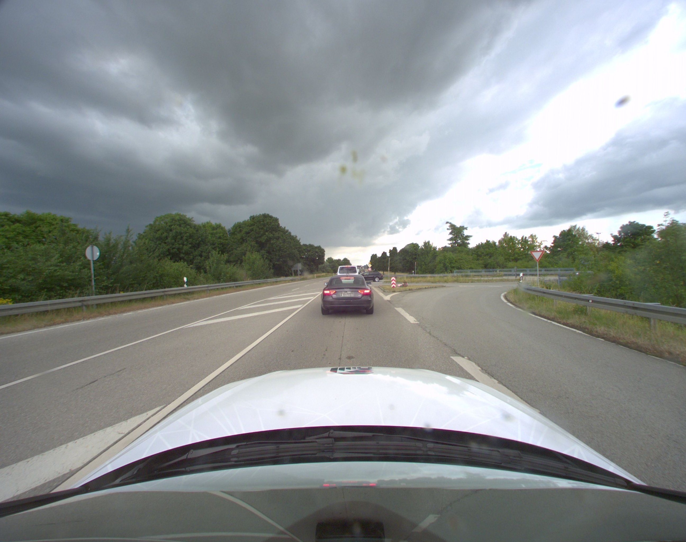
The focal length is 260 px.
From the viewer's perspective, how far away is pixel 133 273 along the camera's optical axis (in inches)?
508

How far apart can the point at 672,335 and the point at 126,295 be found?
1717 cm

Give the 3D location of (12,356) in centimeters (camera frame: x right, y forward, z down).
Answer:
(-641, 491, 164)

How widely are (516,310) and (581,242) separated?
173 feet

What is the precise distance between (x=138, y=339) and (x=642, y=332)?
11.0m

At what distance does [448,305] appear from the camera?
1081 centimetres

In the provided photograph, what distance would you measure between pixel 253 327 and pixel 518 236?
62793 millimetres

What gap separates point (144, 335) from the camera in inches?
251

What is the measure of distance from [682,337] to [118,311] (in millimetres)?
16441

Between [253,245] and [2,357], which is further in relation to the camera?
[253,245]

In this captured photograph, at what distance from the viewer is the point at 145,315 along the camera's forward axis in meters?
9.53

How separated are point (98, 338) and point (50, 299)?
5.94 meters

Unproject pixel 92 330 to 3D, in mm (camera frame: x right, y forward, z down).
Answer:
(-7017, 7056, 1667)

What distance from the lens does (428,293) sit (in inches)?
640

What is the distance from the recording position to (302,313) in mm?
9399

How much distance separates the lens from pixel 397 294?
52.8 feet

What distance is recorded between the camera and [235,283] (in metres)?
21.3

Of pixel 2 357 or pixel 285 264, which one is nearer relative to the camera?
pixel 2 357

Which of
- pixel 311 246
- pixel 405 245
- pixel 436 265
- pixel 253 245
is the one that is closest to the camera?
pixel 253 245

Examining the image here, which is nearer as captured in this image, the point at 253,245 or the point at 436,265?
the point at 253,245

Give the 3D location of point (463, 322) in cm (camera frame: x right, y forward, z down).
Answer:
(330, 730, 149)

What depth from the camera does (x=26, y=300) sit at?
29.7 feet

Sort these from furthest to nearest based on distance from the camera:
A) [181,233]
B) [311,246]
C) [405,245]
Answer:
[311,246], [405,245], [181,233]
